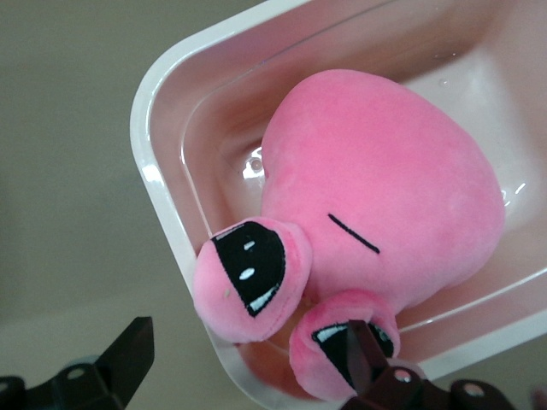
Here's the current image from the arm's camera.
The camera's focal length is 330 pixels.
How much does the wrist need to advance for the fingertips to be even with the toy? About 3 cm, forward only.
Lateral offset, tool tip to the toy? 7 cm to the right, roughly.
